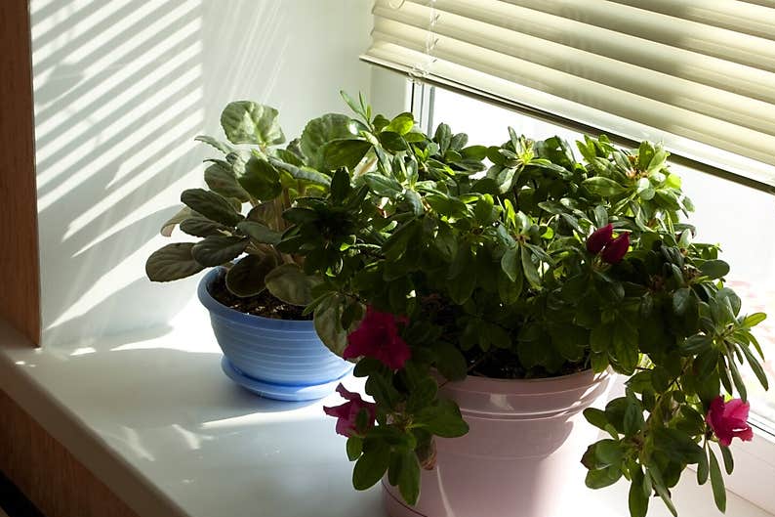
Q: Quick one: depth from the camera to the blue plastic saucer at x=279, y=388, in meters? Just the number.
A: 1.709
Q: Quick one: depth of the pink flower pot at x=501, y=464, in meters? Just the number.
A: 1.432
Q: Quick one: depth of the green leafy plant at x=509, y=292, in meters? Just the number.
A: 1.328
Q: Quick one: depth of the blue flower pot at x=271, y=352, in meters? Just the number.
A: 1.654
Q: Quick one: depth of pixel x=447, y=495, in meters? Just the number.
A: 1.456
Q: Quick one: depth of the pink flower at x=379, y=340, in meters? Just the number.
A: 1.346
